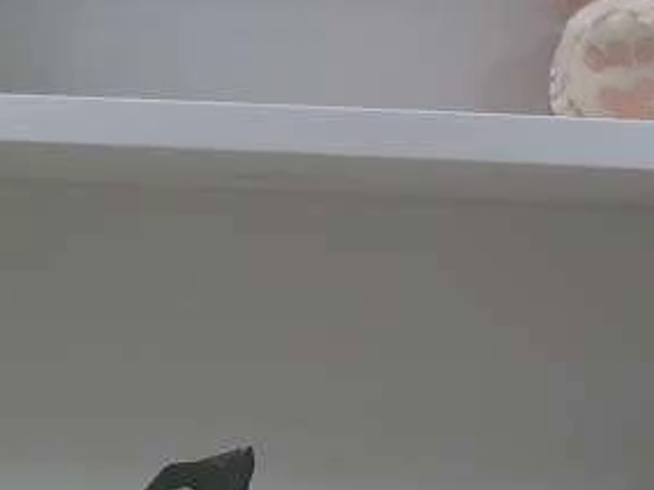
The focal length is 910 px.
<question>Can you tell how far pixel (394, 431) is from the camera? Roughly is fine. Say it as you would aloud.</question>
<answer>five hundred sixty-two millimetres</answer>
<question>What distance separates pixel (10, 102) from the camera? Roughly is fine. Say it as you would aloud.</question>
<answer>three hundred forty-nine millimetres</answer>
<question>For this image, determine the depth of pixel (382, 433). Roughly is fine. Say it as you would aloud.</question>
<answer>five hundred sixty-four millimetres</answer>
